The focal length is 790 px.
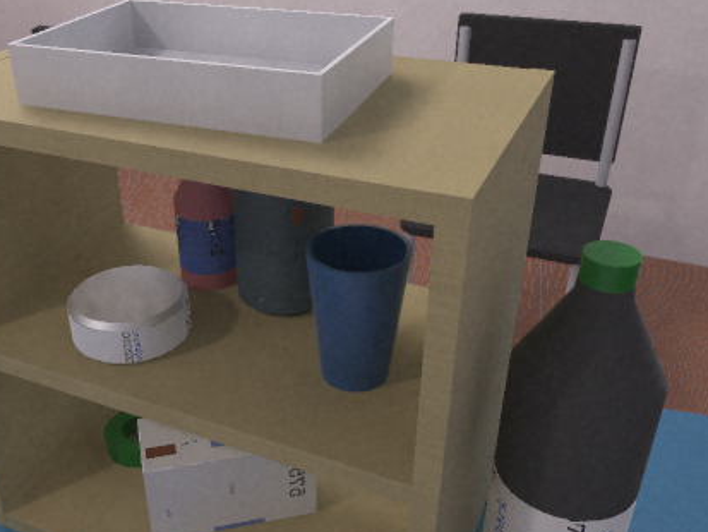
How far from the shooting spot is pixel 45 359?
1.749 feet

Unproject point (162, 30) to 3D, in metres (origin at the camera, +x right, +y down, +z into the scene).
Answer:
(-0.135, -0.165, 0.548)

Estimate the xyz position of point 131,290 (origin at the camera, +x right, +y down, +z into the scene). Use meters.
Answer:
(-0.158, 0.018, 0.549)

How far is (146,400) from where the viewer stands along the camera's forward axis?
49.9cm

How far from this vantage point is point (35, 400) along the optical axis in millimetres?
647

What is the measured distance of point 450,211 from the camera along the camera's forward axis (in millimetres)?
358

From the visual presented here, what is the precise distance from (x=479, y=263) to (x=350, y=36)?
190 mm

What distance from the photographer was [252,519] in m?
0.638

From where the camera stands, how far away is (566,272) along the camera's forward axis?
2.612 m

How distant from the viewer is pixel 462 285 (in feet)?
1.224

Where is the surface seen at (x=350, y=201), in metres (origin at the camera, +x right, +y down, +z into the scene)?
(-0.002, -0.030, 0.375)

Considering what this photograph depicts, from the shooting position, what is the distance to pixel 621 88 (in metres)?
1.939

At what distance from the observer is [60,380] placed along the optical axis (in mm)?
523
